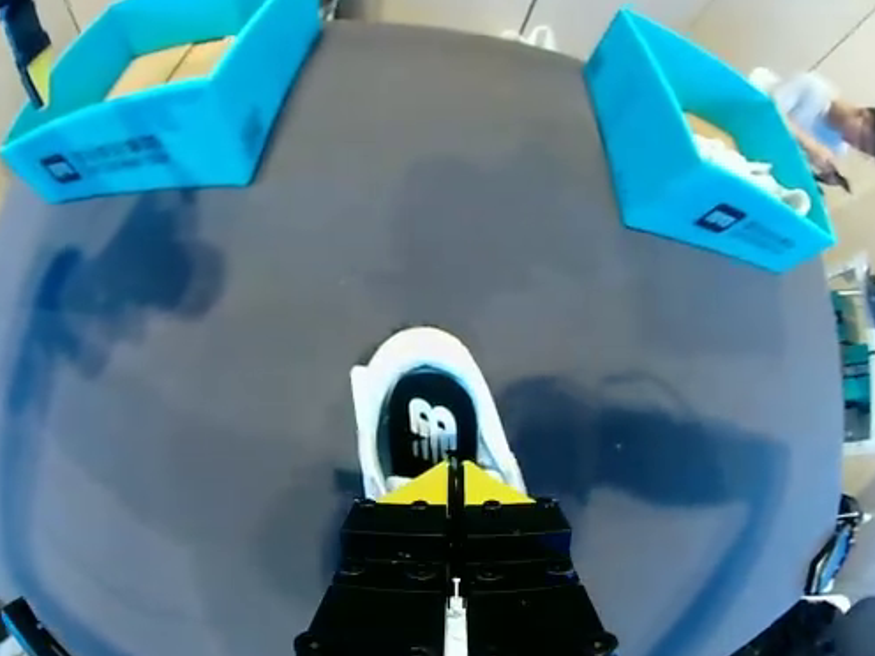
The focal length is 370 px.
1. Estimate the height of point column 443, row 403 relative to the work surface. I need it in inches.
3.3 in
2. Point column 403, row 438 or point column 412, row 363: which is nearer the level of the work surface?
point column 403, row 438
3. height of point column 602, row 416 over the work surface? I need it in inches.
0.0 in
